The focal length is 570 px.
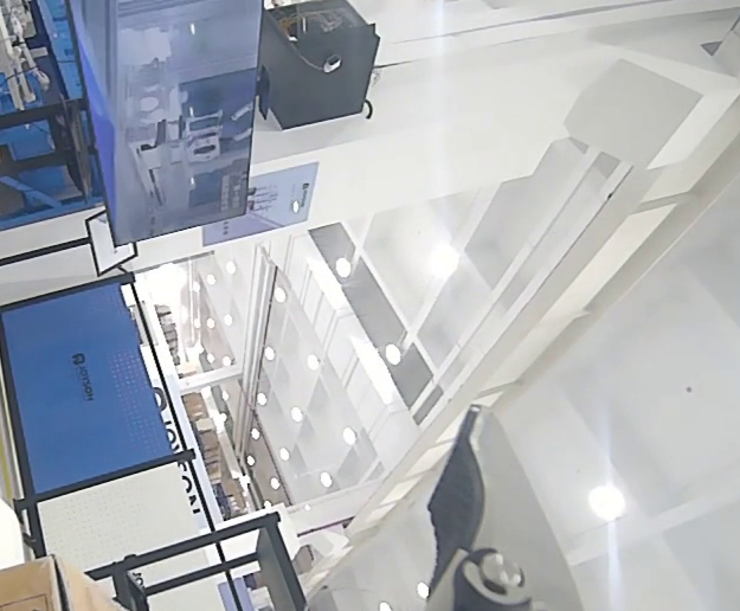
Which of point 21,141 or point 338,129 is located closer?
point 21,141

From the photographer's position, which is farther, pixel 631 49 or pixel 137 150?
pixel 631 49

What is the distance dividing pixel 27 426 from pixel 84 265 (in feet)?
3.67

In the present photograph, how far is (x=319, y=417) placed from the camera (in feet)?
23.89

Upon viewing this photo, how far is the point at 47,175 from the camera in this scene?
108.37 inches

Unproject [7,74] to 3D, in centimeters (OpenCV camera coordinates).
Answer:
(-161.5, -110.2, 238.9)

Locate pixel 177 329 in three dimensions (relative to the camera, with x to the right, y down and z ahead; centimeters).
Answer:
(-216.4, 24.0, 633.1)

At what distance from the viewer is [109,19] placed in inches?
87.01

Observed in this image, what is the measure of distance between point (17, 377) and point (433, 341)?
472.9cm

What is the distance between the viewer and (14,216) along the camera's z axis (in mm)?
2895

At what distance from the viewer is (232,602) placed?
290.2 cm

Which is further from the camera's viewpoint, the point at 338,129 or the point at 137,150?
the point at 338,129

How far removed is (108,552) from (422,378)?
451.4 centimetres

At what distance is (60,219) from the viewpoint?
10.236ft

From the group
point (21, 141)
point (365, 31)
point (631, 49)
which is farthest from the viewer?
point (631, 49)

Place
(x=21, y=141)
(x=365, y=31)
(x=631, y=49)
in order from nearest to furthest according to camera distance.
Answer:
1. (x=21, y=141)
2. (x=365, y=31)
3. (x=631, y=49)

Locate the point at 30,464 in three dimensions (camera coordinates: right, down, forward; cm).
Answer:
(-203.7, 95.3, 301.8)

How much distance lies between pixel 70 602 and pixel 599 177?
6.05 meters

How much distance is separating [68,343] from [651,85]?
444.7cm

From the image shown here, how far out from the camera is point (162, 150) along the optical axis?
277.5cm

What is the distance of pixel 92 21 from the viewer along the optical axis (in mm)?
2179

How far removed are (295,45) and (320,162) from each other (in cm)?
71.2

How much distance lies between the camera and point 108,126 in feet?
8.26
